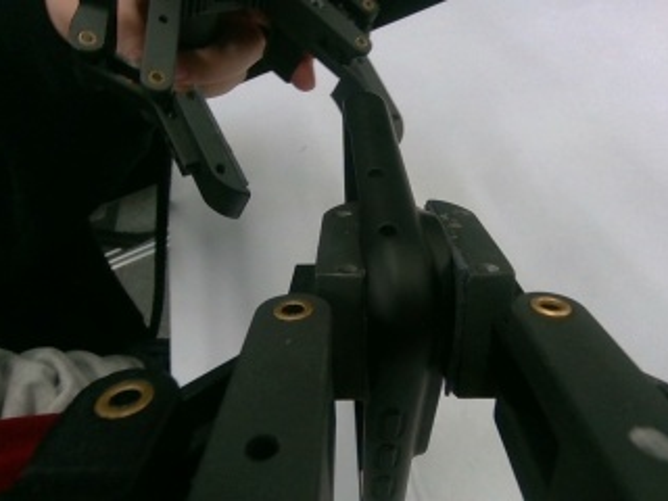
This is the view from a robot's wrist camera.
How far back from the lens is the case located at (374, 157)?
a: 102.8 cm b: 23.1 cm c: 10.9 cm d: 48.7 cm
c: 10.9 cm

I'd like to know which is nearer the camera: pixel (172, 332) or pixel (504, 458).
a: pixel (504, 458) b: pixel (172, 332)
a: pixel (504, 458)

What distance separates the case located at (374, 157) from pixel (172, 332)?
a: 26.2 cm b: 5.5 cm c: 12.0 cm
a: 26.2 cm

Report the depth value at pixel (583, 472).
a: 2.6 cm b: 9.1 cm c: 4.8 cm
c: 4.8 cm

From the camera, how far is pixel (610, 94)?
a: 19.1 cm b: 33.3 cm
b: 33.3 cm

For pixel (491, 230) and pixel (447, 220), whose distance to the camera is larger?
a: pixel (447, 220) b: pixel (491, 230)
b: pixel (491, 230)

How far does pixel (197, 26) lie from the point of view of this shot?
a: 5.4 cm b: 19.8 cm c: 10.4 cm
b: 19.8 cm

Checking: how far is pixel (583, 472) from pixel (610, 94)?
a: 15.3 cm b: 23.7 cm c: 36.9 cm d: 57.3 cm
c: 36.9 cm

